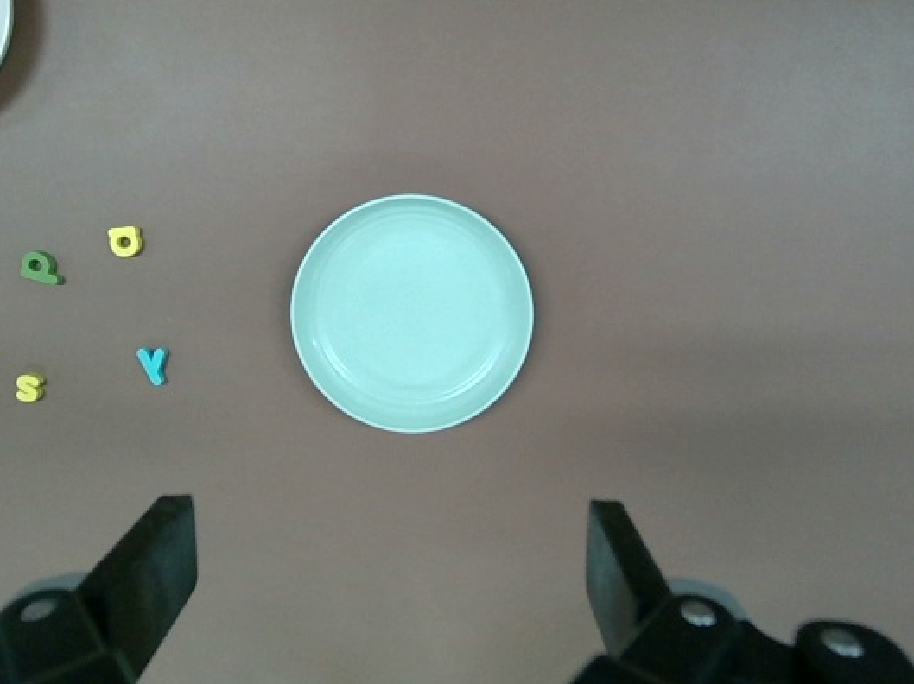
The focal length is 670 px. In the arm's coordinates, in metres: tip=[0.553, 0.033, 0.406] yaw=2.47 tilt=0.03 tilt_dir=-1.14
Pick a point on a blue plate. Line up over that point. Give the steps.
Blue plate: pixel (412, 299)
Going straight down, the gripper lands at: (438, 294)
Offset right in the image ≈ -0.022 m
Offset up in the image ≈ -0.005 m
Image right, in the arm's axes = (cos(yaw), sin(yaw)) = (cos(2.47), sin(2.47)) = (-0.783, 0.622)
Image up, in the arm's axes = (-sin(yaw), cos(yaw)) = (-0.622, -0.783)
Move = offset right × image right + offset up × image up = -0.022 × (-0.783, 0.622) + (-0.005) × (-0.622, -0.783) = (0.020, -0.010) m
Goal = tip + move = (0.553, 0.033) + (0.020, -0.010) = (0.573, 0.023) m
Length of the move = √(0.020² + (-0.010)²) = 0.022 m
Already lined up (within 0.02 m)? 0.022 ≥ 0.02, so no
